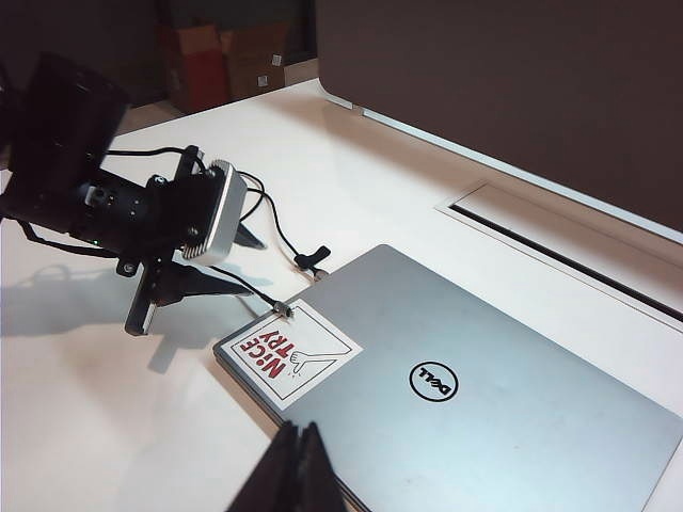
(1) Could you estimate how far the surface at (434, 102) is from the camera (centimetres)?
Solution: 76.4 centimetres, roughly.
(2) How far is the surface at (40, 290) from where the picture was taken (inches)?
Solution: Roughly 20.3 inches.
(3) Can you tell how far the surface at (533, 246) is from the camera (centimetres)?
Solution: Its depth is about 59.3 centimetres.
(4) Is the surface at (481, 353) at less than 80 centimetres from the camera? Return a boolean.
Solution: True
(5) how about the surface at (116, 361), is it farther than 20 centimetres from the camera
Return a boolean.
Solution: True
